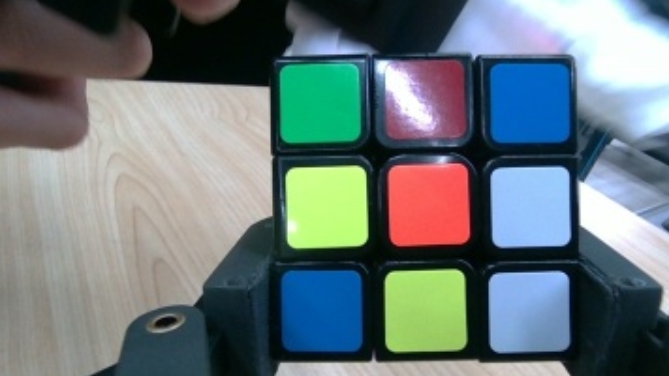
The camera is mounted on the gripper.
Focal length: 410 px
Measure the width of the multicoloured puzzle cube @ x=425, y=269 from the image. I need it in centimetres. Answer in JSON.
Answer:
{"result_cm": 5.6}
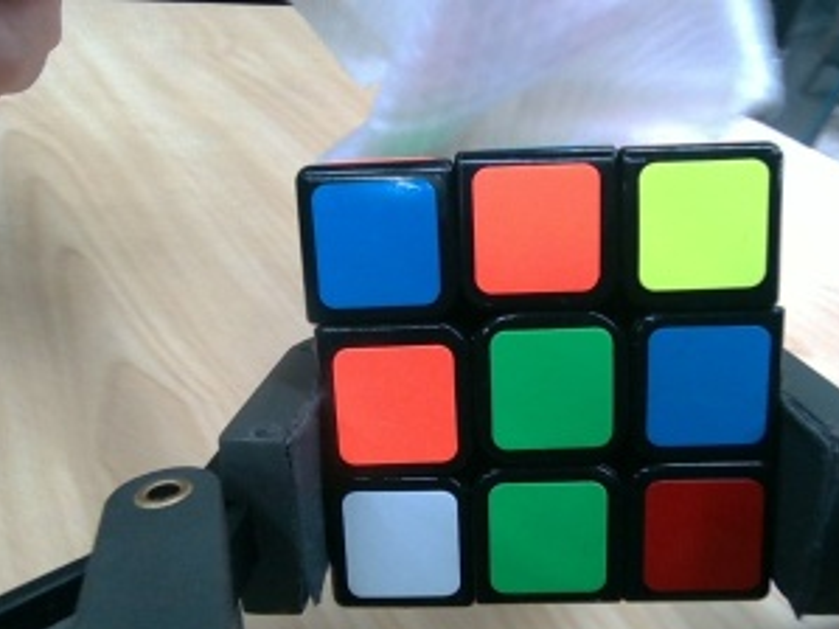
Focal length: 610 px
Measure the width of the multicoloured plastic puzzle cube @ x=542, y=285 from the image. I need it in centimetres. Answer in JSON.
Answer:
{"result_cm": 5.8}
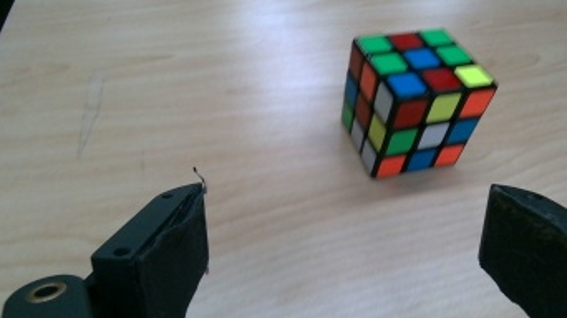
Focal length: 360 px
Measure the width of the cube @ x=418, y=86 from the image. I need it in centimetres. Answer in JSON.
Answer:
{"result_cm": 8.0}
